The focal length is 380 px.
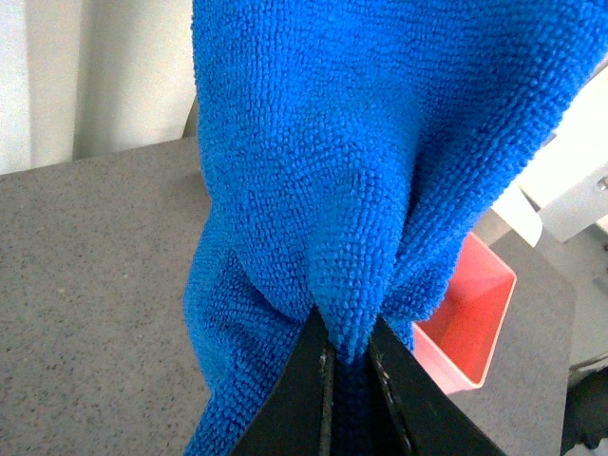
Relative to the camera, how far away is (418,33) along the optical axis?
0.336 feet

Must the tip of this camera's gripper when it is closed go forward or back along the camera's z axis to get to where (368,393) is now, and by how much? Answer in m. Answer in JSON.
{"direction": "back", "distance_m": 0.025}

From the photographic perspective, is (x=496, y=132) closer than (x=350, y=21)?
Yes

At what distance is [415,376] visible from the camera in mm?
69

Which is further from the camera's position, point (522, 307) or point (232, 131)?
point (522, 307)

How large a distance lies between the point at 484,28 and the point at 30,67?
339 mm

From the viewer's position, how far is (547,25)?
7.6 centimetres

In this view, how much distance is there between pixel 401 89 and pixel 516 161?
39mm

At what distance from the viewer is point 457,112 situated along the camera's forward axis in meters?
0.09

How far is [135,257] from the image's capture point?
400 millimetres

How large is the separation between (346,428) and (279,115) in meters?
0.07

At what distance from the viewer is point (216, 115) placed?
102 millimetres

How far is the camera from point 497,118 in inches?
3.18

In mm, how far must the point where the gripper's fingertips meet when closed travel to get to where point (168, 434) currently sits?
279

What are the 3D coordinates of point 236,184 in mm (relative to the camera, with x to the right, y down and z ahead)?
(-18, -13, 102)

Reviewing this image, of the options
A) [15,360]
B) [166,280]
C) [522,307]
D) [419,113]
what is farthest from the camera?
[522,307]

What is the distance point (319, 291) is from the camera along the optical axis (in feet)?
0.27

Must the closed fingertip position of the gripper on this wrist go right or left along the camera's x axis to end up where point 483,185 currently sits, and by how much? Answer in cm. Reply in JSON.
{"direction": "right", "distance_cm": 2.9}

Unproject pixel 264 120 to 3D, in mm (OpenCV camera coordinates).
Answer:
(-10, -29, 98)

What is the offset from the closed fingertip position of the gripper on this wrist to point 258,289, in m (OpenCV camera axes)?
(-0.021, -0.006, 0.003)

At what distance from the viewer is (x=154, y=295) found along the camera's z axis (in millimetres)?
382

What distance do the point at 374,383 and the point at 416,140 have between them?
0.197 ft

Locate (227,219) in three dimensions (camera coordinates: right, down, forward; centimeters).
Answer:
(-2.1, -0.4, 10.5)

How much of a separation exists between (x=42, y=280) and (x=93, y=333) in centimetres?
7.0

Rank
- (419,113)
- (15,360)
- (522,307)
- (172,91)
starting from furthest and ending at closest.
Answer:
(522,307) > (172,91) > (15,360) > (419,113)

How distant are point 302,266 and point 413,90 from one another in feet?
0.18

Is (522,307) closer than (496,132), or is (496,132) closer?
(496,132)
